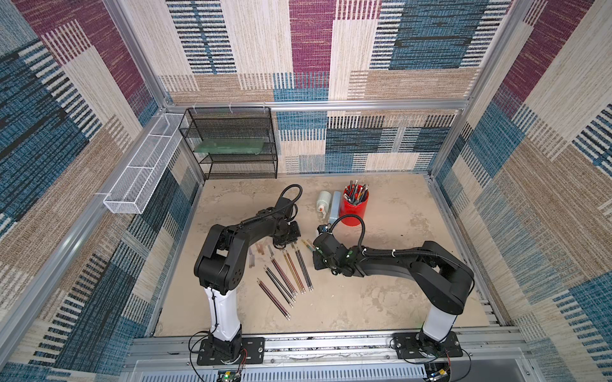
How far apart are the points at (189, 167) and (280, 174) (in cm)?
44.2
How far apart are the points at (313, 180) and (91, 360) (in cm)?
97.0
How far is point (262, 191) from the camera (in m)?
1.174
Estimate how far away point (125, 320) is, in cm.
74.8
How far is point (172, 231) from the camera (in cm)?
100.4
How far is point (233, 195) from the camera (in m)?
1.168
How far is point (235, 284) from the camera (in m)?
0.531
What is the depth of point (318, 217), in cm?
106.6
